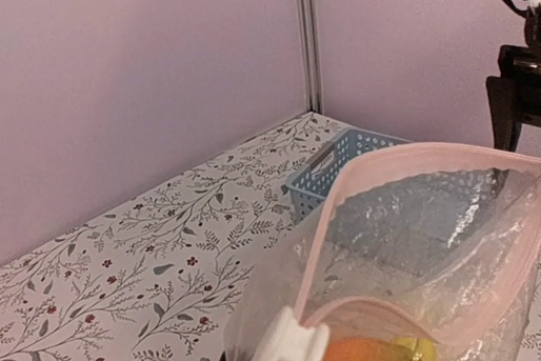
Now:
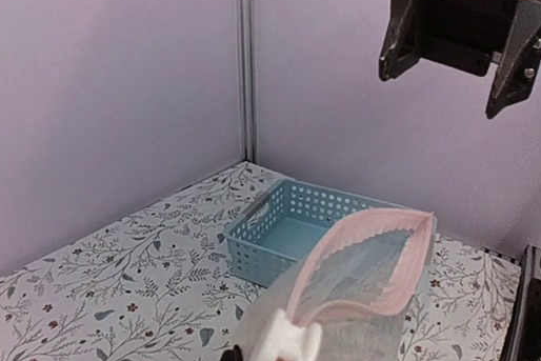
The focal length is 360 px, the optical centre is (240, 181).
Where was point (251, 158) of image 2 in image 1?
[316, 108]
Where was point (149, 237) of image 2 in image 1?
[212, 189]
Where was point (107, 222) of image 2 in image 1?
[169, 176]
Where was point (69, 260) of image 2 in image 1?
[130, 215]
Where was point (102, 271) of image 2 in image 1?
[163, 225]
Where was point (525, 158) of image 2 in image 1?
out of view
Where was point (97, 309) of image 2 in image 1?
[156, 264]
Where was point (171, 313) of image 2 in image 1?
[231, 266]
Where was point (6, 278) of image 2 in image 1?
[67, 236]
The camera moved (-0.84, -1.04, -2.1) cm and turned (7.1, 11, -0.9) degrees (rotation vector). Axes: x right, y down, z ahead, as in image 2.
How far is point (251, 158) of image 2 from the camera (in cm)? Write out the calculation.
In image 1: (316, 108)
Lens distortion: small
Corrected for the turn = (316, 108) rotated by (-7.1, -11, 0.9) degrees = (246, 155)
Parallax in x = 246 - 251 = -5 px, too small to triangulate
Estimated depth ≈ 98.5 cm
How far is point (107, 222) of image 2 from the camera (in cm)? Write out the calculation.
In image 1: (169, 176)
Lens distortion: too large to triangulate
Estimated depth ≈ 71.5 cm
